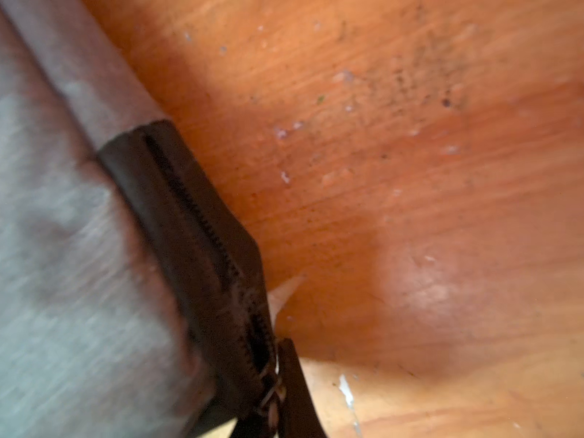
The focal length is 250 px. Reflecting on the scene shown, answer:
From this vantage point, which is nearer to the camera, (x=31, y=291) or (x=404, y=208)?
(x=31, y=291)

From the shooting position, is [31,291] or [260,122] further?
[260,122]

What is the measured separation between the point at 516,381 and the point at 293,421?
0.268 feet

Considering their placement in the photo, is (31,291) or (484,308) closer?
(31,291)

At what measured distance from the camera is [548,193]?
0.254 feet

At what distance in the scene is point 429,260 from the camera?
8.5cm

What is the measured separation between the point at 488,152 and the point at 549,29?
0.03 meters

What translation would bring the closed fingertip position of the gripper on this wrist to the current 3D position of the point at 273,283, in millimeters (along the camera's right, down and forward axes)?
(-3, -27, 0)

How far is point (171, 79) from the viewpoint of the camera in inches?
3.47

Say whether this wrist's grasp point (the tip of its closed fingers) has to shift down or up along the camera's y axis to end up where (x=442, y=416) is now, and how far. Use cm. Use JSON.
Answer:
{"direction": "down", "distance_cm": 1.9}

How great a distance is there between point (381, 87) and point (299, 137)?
3.0 centimetres

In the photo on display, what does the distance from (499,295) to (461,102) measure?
59 mm

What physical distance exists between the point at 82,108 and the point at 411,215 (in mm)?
99

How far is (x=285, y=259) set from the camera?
0.09m

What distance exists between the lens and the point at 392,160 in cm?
8.2

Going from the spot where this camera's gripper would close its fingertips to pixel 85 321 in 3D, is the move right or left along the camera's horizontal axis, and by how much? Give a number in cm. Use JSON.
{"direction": "left", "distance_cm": 4.5}

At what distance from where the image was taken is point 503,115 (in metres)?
0.08

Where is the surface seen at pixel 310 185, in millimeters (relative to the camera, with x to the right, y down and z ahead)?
(6, -11, 87)

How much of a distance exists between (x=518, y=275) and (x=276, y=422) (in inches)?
3.36

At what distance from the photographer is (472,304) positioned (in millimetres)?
86

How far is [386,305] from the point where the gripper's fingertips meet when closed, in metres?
0.04

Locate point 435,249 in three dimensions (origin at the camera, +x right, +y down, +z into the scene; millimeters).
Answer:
(48, 10, 85)

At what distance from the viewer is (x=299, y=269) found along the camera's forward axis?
93mm

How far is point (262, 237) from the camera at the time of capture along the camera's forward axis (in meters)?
0.09

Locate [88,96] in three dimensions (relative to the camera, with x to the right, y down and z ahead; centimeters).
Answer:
(-5.2, -2.9, 6.0)
